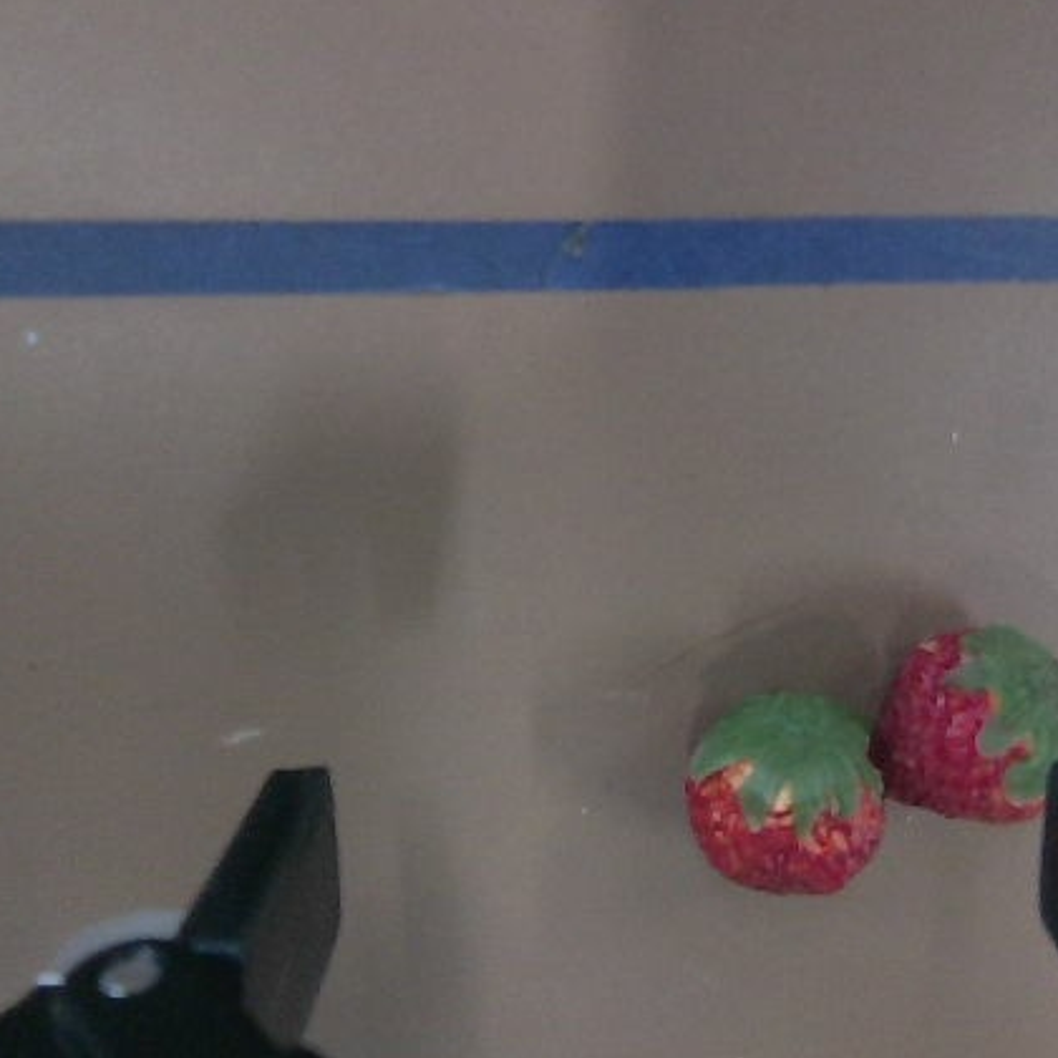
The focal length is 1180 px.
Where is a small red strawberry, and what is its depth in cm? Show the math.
Location: (787, 809)
Edge pixels: (784, 693), (784, 890)
Apparent size = 890 - 693 = 197 px
Actual size: about 3.0 cm
Distance = focal length * actual size / apparent size = 1180 * 3.0 / 197 = 18.0 cm
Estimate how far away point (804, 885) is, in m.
0.179
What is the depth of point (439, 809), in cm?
19.3
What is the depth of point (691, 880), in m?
0.210
